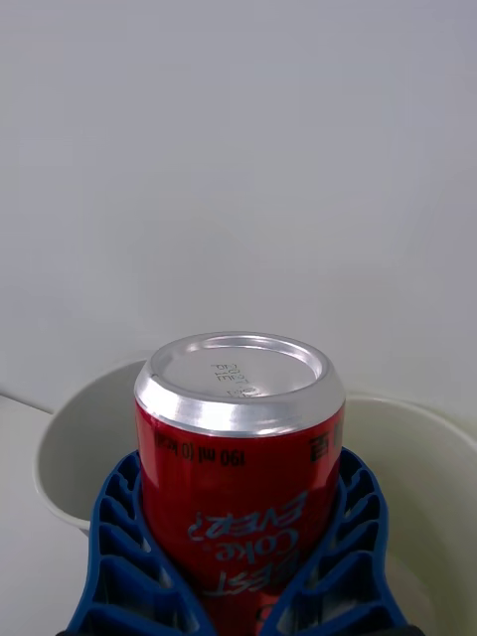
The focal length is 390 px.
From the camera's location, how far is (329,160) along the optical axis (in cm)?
26.2

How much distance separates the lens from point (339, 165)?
0.857 ft

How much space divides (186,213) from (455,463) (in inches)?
12.43

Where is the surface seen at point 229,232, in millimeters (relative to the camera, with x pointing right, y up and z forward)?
(-5, 76, 334)

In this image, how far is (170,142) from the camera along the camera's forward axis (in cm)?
31.5

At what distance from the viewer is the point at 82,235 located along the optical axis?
16.86 inches

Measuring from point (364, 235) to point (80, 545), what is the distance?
1.688ft

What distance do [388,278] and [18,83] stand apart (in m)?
0.375

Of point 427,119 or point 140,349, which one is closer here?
point 427,119

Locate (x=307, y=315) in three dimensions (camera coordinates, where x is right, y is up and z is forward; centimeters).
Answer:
(6.5, 0.5, 34.6)

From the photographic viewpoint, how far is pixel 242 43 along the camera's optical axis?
0.251 metres

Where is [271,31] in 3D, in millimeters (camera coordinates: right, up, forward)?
(23, 181, 240)

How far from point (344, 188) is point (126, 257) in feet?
0.790

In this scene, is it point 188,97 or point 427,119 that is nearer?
point 427,119

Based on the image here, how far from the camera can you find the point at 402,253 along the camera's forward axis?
27.3cm

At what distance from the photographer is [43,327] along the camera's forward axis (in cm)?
58.1

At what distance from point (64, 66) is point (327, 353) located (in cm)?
33.8

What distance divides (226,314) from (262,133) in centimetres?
17.6

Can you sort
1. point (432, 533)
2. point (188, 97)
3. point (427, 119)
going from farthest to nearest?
point (432, 533), point (188, 97), point (427, 119)

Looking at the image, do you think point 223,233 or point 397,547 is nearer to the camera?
point 223,233

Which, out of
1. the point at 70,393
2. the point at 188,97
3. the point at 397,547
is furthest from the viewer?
the point at 70,393

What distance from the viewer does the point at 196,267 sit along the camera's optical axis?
376 mm

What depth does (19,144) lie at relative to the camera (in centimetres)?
40.2
